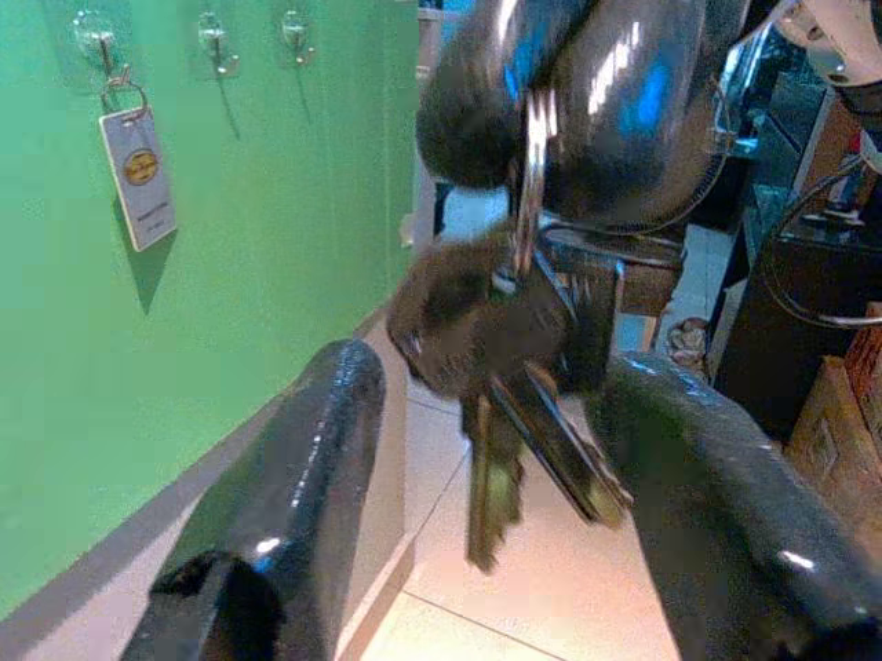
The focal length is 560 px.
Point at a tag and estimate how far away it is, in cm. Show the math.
Position in the image: (130, 134)
Edges: (124, 112), (156, 242)
Apparent size = sqrt((156 - 124)^2 + (242 - 112)^2) = 134 px
Physical size ≈ 7.5 cm
Depth = focal length * physical size / apparent size = 560 * 7.5 / 134 = 31.3 cm
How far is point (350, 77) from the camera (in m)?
0.53
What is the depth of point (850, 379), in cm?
104.3
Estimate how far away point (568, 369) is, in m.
0.09
